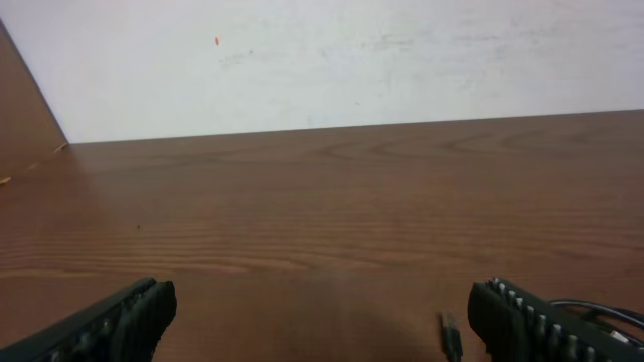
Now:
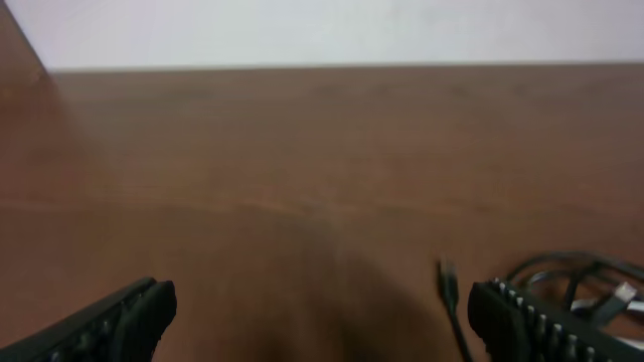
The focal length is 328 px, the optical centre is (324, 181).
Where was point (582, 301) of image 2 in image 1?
hidden
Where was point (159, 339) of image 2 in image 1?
on the gripper
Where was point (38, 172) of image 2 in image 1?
[59, 239]
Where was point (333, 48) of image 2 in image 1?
[331, 112]
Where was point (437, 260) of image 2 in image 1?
[438, 313]
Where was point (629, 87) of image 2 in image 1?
[607, 137]
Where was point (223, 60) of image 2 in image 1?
[231, 127]
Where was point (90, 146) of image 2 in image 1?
[107, 212]
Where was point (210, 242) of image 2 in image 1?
[222, 303]
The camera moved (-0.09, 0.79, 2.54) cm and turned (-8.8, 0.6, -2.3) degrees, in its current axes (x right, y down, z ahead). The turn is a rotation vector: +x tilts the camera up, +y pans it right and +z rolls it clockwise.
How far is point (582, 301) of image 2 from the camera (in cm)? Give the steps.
Match in image 1: hidden, so can't triangulate
Depth ~ 23.1 cm
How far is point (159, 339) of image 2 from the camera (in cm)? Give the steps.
Match in image 1: it moves with the camera, so can't triangulate
Depth ~ 8.4 cm
